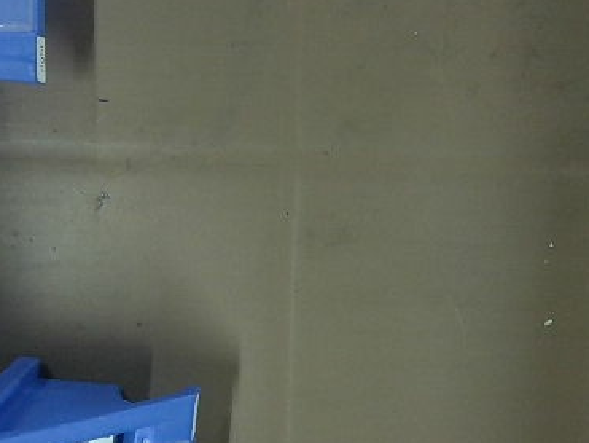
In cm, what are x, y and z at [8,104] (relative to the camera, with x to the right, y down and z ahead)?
(-17.5, -7.2, 44.4)

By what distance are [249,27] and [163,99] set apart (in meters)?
0.068

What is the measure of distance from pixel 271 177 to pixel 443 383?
0.567ft

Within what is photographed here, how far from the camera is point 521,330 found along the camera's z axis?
0.480 m

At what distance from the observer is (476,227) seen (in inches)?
18.52

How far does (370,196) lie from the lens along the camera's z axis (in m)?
0.464

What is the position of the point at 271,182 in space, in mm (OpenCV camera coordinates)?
(-15, -24, 459)

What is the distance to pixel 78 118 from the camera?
1.468 feet

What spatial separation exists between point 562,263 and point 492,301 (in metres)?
0.050

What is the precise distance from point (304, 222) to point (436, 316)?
104 mm

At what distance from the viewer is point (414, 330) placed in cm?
47.5

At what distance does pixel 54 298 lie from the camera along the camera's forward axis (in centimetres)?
45.8

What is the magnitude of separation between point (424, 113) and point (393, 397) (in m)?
0.182

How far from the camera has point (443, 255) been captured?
47.1 centimetres

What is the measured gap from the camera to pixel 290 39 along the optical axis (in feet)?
1.477

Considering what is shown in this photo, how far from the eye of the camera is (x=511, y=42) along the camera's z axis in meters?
0.459

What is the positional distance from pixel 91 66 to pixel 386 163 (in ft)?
0.627

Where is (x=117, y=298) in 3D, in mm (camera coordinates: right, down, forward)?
(-112, 49, 461)
